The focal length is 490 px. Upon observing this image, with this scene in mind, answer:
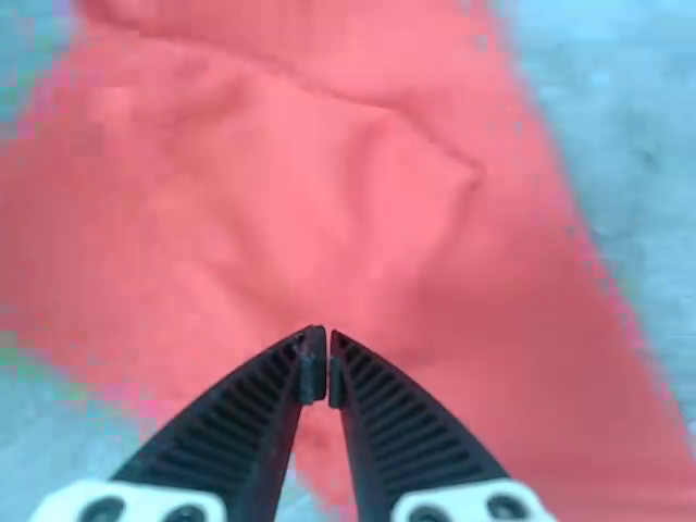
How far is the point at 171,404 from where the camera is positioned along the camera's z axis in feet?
0.656

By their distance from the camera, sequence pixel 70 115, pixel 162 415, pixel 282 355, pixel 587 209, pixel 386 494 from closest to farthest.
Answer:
pixel 386 494, pixel 282 355, pixel 70 115, pixel 587 209, pixel 162 415

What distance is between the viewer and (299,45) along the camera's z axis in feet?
0.512

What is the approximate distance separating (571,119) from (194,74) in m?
0.127

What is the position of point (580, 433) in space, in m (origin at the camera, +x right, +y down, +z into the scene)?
(0.097, 0.076, 0.217)

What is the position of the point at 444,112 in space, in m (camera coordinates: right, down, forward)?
(0.029, -0.050, 0.166)

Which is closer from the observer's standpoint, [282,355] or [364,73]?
[282,355]

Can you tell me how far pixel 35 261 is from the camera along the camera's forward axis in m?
0.176

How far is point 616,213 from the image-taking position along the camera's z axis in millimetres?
182

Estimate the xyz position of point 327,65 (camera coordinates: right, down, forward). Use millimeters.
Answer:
(-10, -63, 159)

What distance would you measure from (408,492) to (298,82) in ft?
0.421

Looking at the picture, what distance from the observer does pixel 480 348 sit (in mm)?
199

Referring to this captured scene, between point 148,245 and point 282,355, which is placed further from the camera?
point 148,245

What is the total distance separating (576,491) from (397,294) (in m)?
0.134

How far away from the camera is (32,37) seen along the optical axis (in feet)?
0.495

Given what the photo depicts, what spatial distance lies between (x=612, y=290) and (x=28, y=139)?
21.7 cm

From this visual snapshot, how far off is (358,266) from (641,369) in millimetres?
128

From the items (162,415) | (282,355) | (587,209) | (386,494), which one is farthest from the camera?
(162,415)

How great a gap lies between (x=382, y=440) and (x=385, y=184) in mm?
102

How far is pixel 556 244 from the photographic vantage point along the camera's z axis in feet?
0.606

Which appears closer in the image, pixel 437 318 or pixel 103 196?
pixel 103 196

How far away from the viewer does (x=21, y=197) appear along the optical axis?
16.8 centimetres

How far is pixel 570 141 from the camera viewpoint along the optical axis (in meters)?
0.172
